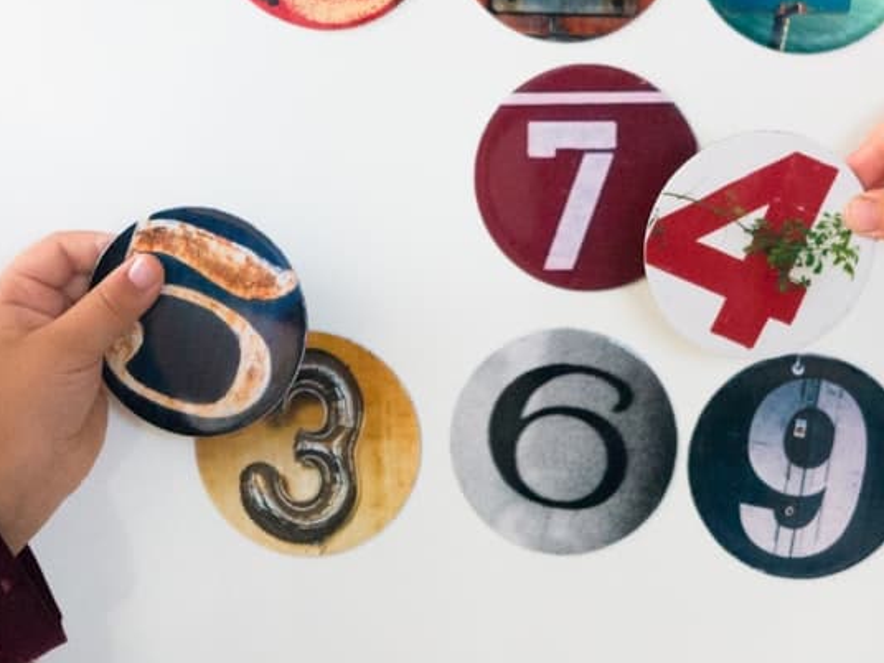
The picture puts the point at (150, 127) at a depth of 765 millimetres.
Relative to the camera, the magnet with number 4 at (756, 244) sits at a depth of 775 millimetres.
The distance between the lens and the point at (348, 385) is 780 millimetres.
The camera sees the point at (642, 571) at a depth of 789 millimetres.
A string stretched from the magnet with number 4 at (756, 244) to the magnet with number 7 at (578, 172) would measure 63 millimetres.
From the point at (337, 554) to the point at (348, 385) it is 56 millimetres.
The camera is separated from the magnet with number 7 at (578, 172) by 776 millimetres.
